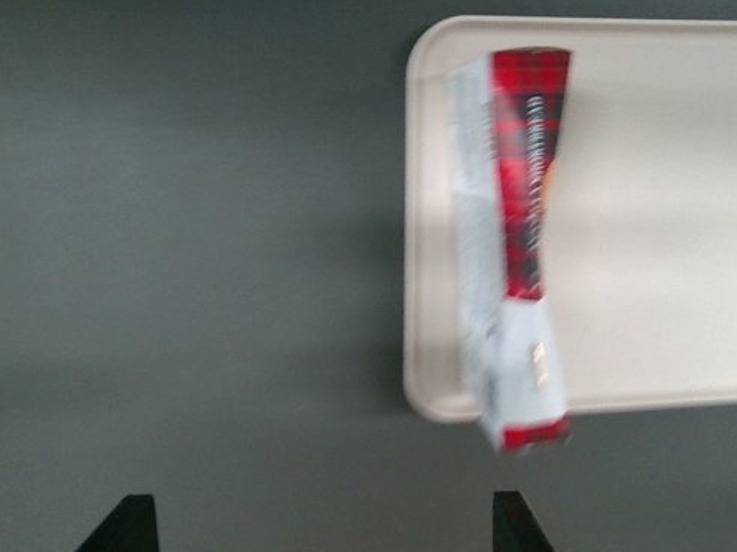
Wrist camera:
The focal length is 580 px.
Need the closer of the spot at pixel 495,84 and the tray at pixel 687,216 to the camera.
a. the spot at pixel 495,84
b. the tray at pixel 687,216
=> a
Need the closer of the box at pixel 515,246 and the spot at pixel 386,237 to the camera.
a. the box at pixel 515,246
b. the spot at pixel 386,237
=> a
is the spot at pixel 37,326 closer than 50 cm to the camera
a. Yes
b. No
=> a
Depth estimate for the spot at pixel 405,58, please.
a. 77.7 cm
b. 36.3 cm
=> b
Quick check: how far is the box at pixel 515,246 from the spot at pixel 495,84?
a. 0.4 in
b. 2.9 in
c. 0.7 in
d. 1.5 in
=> b
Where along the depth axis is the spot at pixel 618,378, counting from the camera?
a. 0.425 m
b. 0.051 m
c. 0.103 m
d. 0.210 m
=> a
